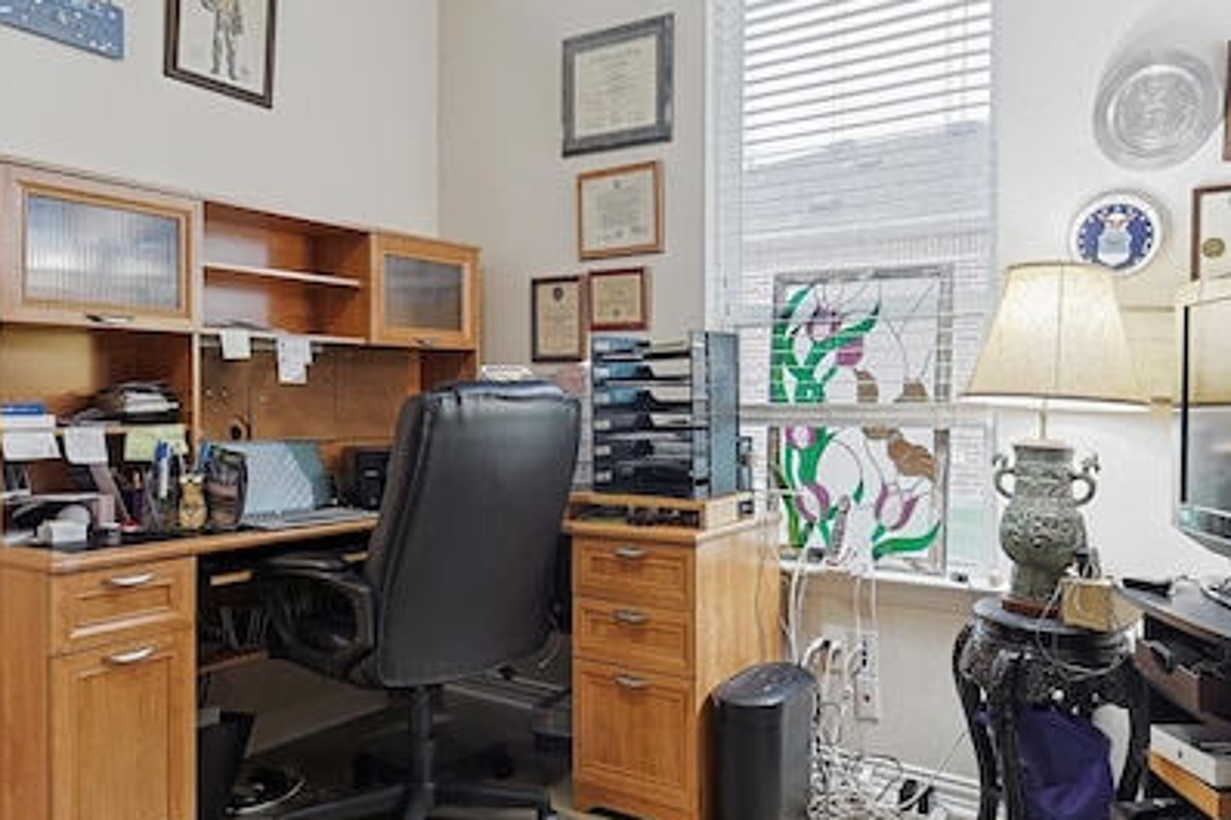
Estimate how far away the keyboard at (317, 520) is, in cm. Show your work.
Endpoints: (240, 524), (378, 514)
Real size ≈ 40.1 cm
Apparent size = √((378 - 240)² + (524 - 514)²) = 138 px
Focal length ≈ 930 px
Distance = focal length · real size / apparent size = 930 · 40.1 / 138 = 270.2 cm
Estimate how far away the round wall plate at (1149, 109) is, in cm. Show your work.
Endpoints: (1092, 111), (1222, 111)
Real size ≈ 31.2 cm
Apparent size = 1222 - 1092 = 130 px
Distance = focal length · real size / apparent size = 930 · 31.2 / 130 = 223.2 cm
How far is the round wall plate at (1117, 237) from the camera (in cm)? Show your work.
Endpoints: (1067, 234), (1166, 234)
Real size ≈ 24.2 cm
Apparent size = 1166 - 1067 = 99 px
Distance = focal length · real size / apparent size = 930 · 24.2 / 99 = 227.3 cm
